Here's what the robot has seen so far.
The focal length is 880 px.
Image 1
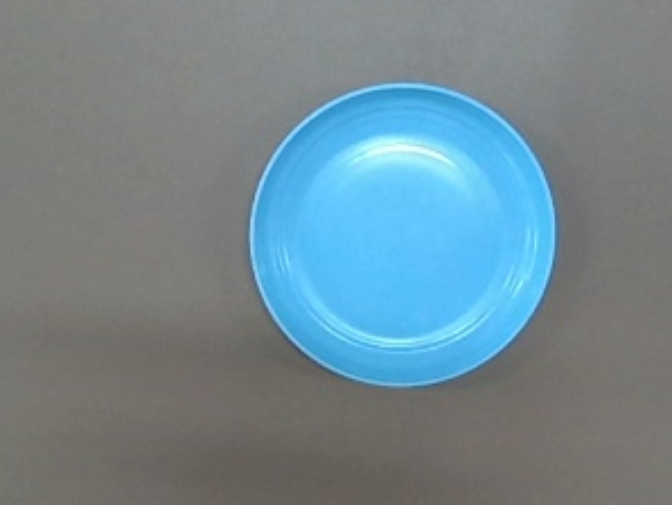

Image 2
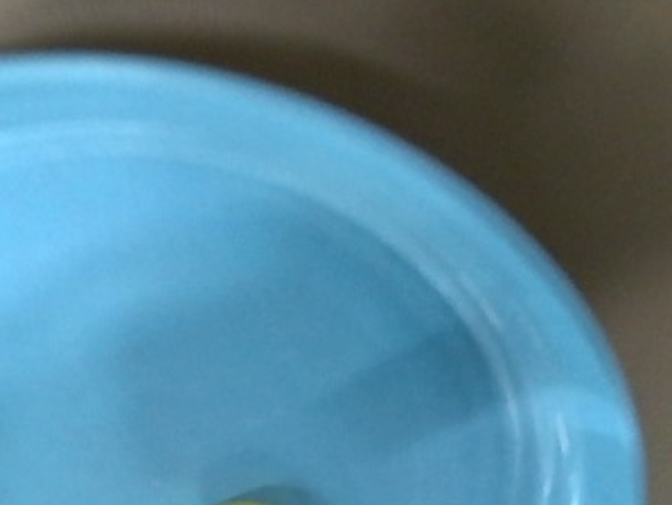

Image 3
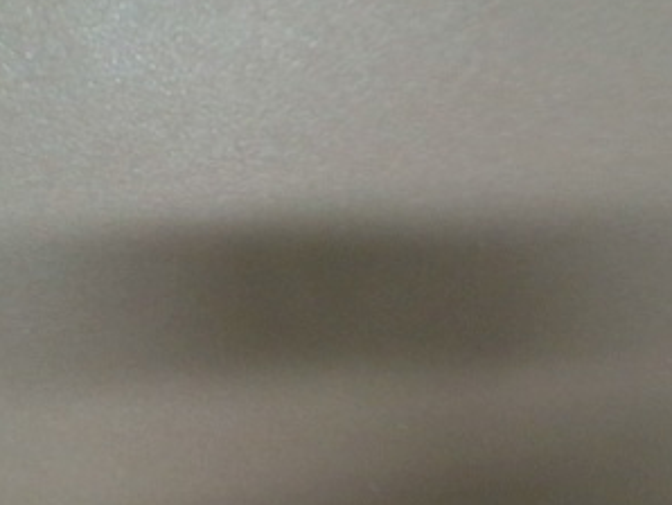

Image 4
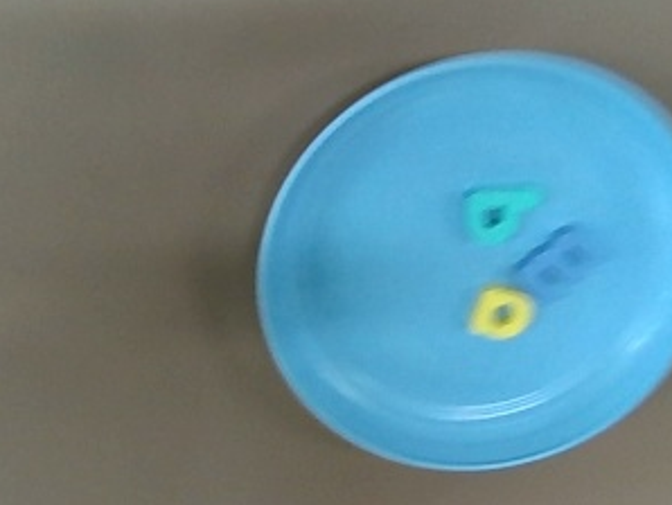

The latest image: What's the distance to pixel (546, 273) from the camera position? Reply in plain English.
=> From where the picture was taken, pixel (546, 273) is about 39.9 centimeters away.
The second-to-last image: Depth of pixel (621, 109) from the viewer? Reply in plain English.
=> Pixel (621, 109) is at a depth of 17.2 centimeters.
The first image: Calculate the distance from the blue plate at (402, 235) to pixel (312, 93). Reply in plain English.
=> Taking depth into account, the blue plate at (402, 235) and pixel (312, 93) are 11.0 centimeters apart.
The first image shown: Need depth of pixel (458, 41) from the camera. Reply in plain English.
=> From the lens, pixel (458, 41) is about 57.8 centimeters away.
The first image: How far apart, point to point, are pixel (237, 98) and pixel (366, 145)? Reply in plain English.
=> Between pixel (237, 98) and pixel (366, 145), the distance is 9.0 centimeters.
